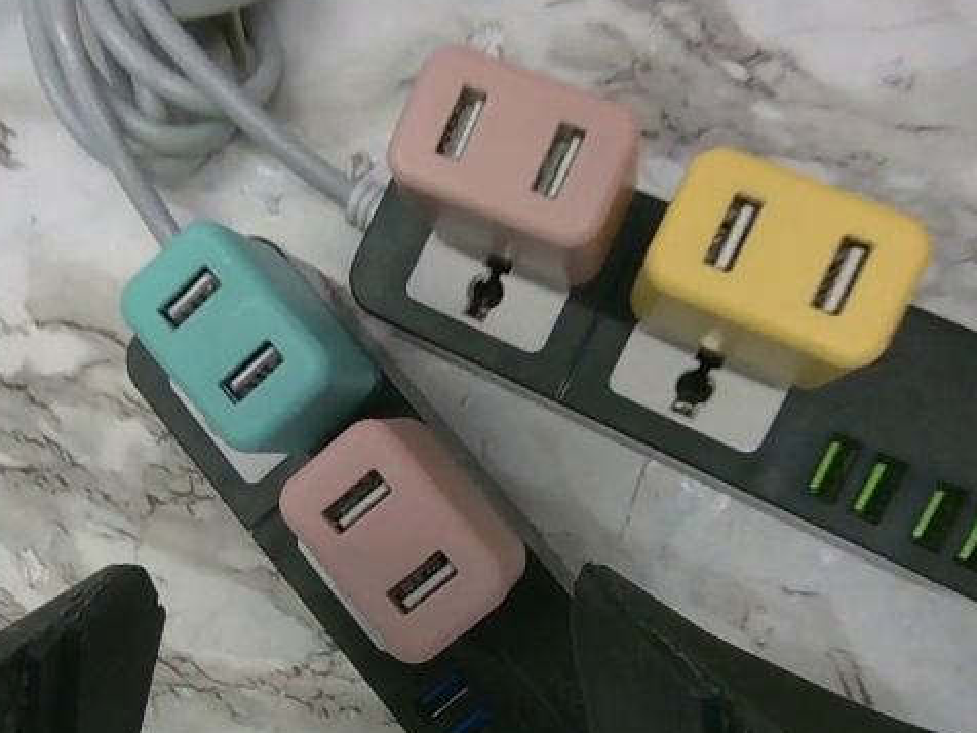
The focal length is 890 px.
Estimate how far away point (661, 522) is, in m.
0.219
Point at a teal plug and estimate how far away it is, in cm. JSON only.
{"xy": [237, 329], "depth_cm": 15.9}
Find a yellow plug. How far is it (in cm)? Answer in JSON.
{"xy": [780, 269], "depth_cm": 14.1}
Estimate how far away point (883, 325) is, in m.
0.138
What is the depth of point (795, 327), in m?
0.141
